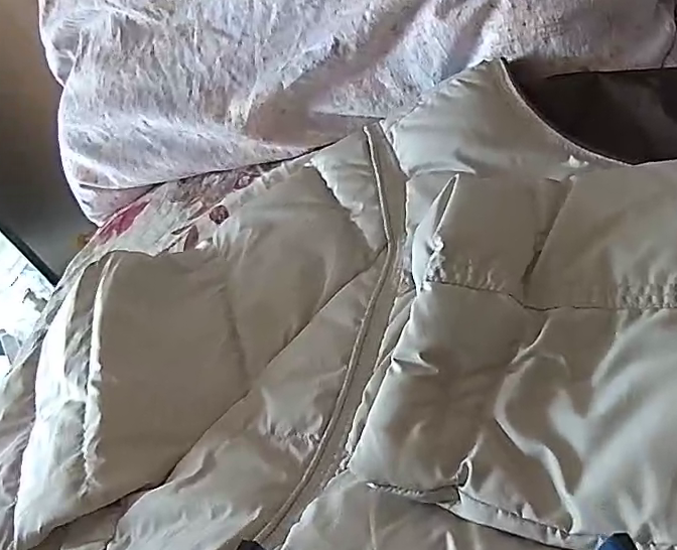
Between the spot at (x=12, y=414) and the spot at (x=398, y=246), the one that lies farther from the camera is the spot at (x=12, y=414).
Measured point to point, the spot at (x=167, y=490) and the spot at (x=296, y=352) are 3.6 in apart.
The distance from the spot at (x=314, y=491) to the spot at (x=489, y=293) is 3.9 in.
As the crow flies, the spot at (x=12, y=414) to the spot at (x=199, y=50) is 12.7 in.
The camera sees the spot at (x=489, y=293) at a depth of 7.8 in.
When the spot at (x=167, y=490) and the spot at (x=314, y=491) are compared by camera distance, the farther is the spot at (x=167, y=490).
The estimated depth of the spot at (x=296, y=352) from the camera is 11.8 in.
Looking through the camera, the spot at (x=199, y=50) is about 19.5 in away.
